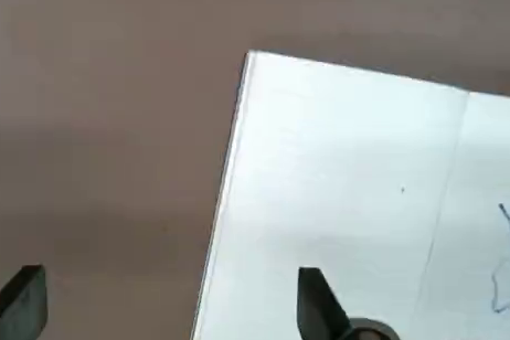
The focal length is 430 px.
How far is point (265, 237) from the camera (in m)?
0.296
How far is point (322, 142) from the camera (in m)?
0.287
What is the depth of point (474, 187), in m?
0.283
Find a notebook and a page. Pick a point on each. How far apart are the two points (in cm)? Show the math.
Notebook: at (402, 186), depth: about 28.7 cm
Page: at (341, 155), depth: about 28.7 cm
Offset in the image plane: about 4.6 cm
Depth offset = 28.7 - 28.7 = 0.0 cm
Total distance = sqrt(offset in the image plane^2 + depth offset^2) = sqrt(4.6^2 + 0.0^2) = 4.6 cm
